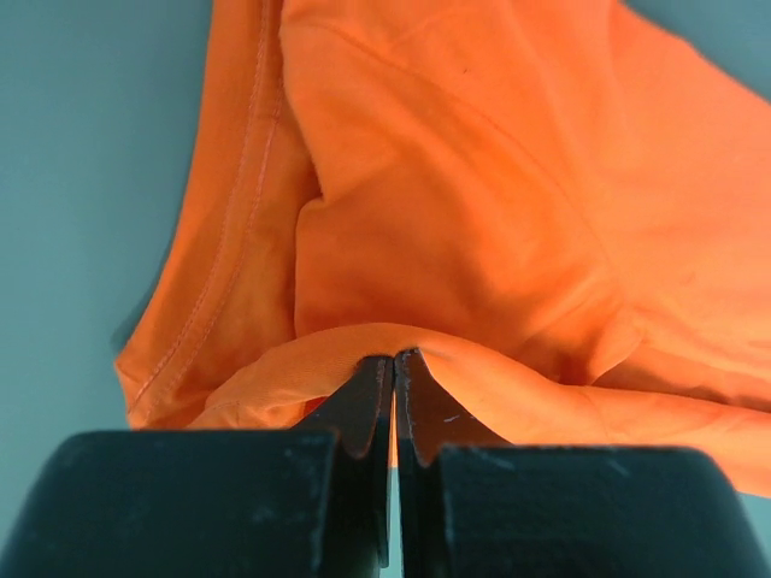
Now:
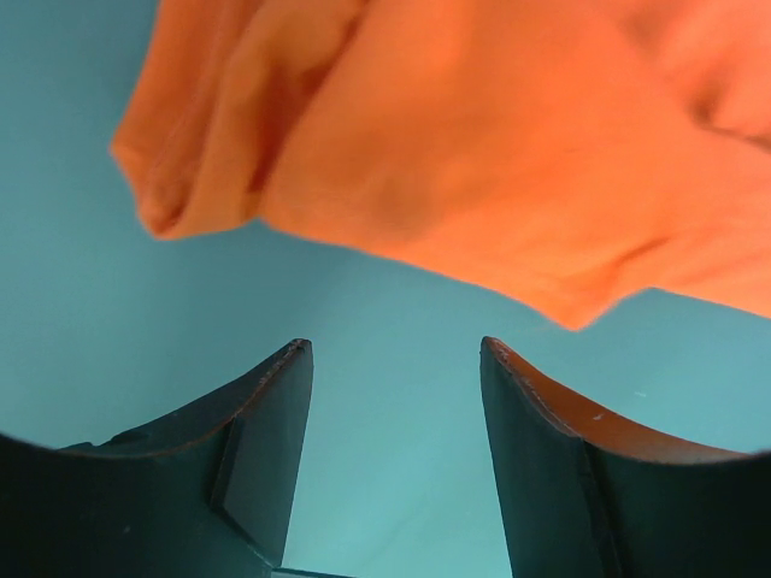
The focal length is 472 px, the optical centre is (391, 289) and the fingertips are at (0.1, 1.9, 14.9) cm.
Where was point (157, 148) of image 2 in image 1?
[146, 378]
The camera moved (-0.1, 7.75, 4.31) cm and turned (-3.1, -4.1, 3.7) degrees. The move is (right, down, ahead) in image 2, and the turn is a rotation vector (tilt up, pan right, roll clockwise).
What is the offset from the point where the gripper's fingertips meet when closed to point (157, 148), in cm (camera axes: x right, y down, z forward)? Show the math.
Match in image 1: (146, 378)
Lens distortion: small
Without the rotation = (146, 378) rotated by (3.1, 4.1, -3.7) degrees = (195, 363)
Disparity in y = 363 - 148 = 215 px
Pixels from centre = 363 - 289 = 74 px
Depth = (focal length * move down - pixels from centre * move ahead) / disparity = (472 * 7.75 - 74 * 4.31) / 215 = (3658 - 318.94) / 215 = 3339.06 / 215 = 15.5 cm
Right of the camera = (x - centre x) * depth / focal length = (157 - 391) * 15.5 / 472 = -7.7 cm
Down from the camera = (y - centre y) * depth / focal length = (148 - 289) * 15.5 / 472 = -4.6 cm
From the fingertips = (right, down, depth) - fingertips = (-7.7, -4.6, 15.5) - (0.1, 1.9, 14.9) = (-7.8, -6.5, 0.6) cm
Would closing now pinch that exact spot? no
